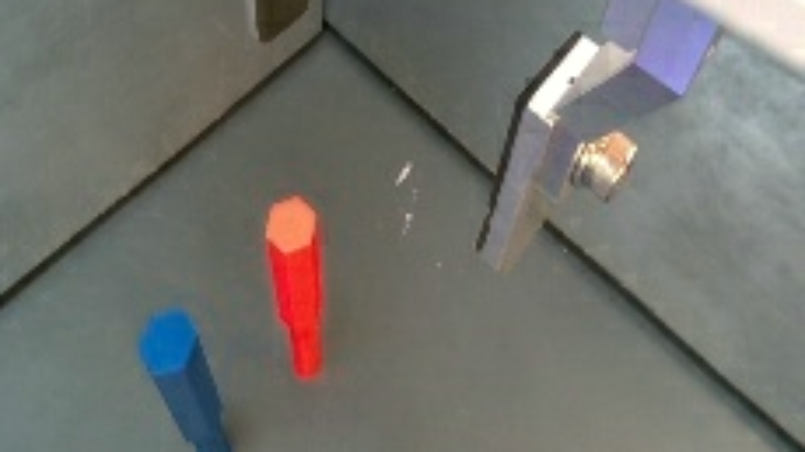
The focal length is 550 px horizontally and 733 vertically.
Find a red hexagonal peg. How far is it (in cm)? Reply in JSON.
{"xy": [292, 229], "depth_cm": 23.3}
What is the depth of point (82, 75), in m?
0.34
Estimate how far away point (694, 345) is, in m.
0.31
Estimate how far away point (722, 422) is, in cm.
29.7
